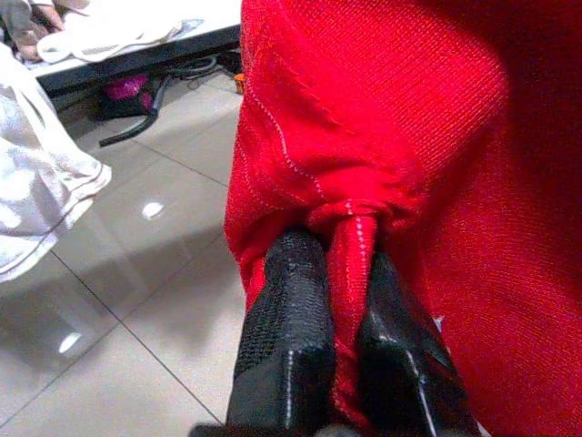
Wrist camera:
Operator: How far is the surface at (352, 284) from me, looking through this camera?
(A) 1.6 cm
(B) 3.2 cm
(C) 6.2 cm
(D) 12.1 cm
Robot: C
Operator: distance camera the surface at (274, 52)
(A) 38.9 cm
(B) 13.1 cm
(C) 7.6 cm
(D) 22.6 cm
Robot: C
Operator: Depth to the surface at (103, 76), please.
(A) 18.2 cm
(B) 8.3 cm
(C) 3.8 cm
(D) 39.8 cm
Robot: D
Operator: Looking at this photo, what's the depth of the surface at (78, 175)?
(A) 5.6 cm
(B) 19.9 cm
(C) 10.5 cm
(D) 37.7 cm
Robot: D
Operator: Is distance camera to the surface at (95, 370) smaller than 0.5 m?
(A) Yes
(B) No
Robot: B
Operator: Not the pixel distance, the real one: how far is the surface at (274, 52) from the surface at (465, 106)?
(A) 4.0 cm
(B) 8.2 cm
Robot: A
